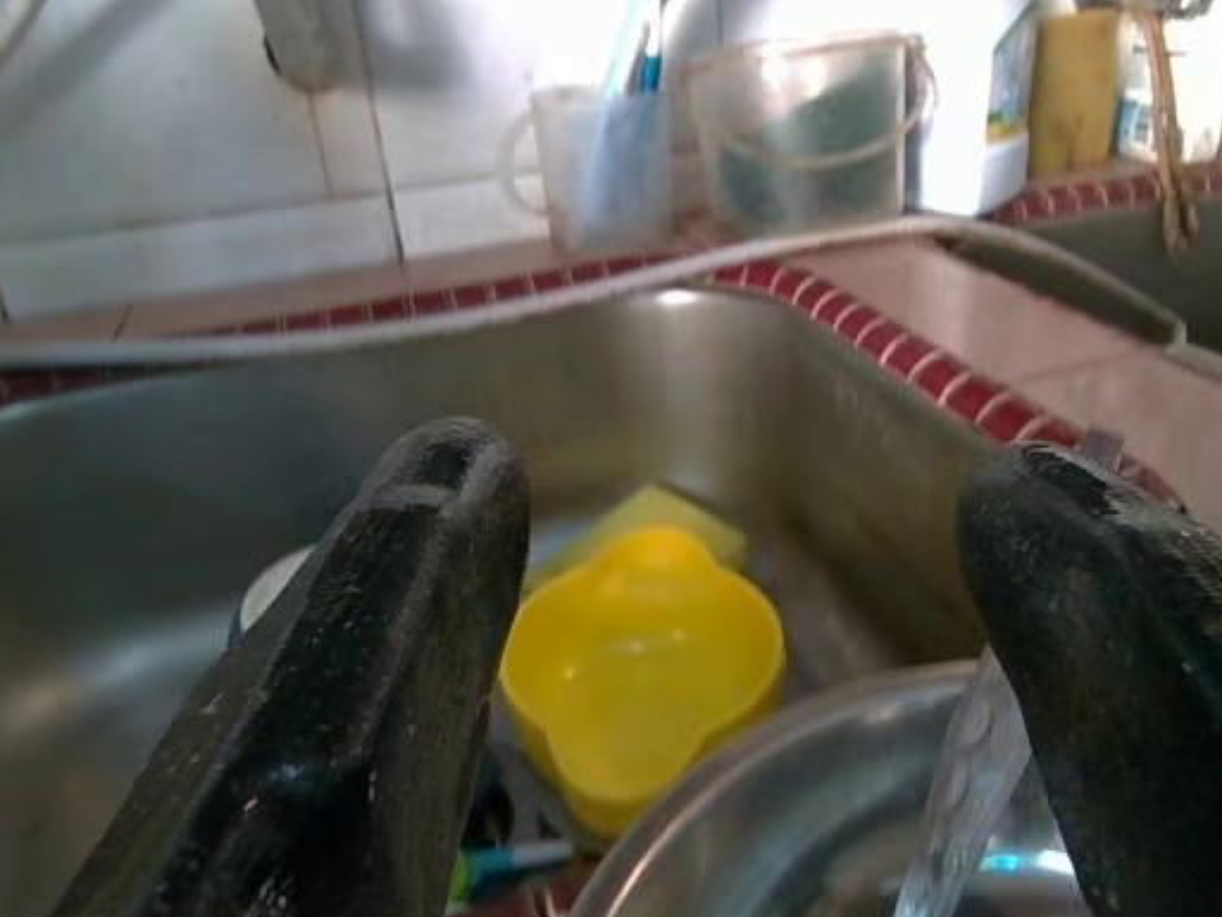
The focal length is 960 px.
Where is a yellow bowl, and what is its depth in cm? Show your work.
Location: (632, 663)
Opposite edges: (528, 751), (742, 577)
Span in pixels = sqrt((742 - 528)^2 + (751 - 577)^2) = 276 px
True span: about 10.9 cm
Distance from the camera = focal length * true span / span in pixels = 960 * 10.9 / 276 = 37.9 cm
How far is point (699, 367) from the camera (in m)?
0.489
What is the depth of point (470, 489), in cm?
8.7
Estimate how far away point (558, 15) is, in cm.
50.5
